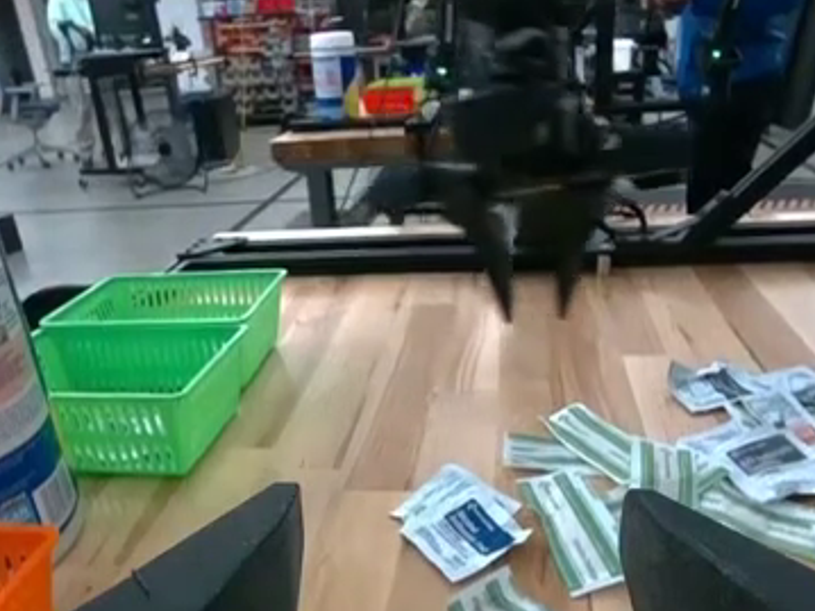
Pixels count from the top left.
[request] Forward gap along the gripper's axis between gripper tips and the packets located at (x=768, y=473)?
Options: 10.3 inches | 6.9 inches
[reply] 10.3 inches
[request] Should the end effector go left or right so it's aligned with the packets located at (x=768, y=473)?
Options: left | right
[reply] right
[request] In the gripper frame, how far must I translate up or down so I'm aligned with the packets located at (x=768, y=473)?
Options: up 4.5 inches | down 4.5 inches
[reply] down 4.5 inches
